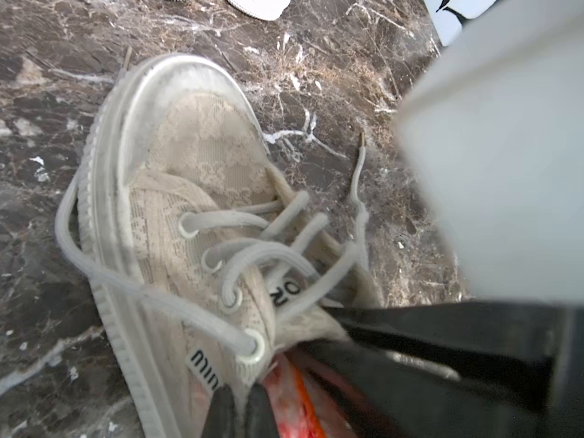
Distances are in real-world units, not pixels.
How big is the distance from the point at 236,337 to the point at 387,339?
1.98 inches

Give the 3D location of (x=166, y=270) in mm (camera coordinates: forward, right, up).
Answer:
(106, -45, -17)

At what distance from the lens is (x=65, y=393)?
11.3cm

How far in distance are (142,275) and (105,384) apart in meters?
0.060

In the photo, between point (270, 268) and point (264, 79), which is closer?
point (270, 268)

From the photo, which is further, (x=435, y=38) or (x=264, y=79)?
(x=435, y=38)

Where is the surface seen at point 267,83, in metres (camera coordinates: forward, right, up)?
(0.255, -0.022, 0.103)

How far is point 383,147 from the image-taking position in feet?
1.145

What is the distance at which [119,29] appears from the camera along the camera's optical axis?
0.583ft

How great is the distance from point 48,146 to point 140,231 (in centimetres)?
7.7

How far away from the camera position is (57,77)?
14.4 cm

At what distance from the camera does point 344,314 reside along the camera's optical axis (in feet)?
0.381

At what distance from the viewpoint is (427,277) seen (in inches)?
12.89

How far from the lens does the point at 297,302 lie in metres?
0.109

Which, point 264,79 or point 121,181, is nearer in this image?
point 121,181

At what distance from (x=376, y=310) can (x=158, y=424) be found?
0.283 ft

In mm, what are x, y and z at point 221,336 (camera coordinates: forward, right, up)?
(85, -20, -31)

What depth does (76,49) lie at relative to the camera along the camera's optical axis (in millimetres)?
156

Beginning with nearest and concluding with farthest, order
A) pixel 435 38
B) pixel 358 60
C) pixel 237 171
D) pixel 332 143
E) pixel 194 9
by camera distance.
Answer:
1. pixel 237 171
2. pixel 194 9
3. pixel 332 143
4. pixel 358 60
5. pixel 435 38

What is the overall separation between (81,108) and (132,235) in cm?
9.1

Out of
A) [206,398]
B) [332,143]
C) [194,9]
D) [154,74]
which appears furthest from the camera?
[332,143]

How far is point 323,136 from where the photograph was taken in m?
0.285
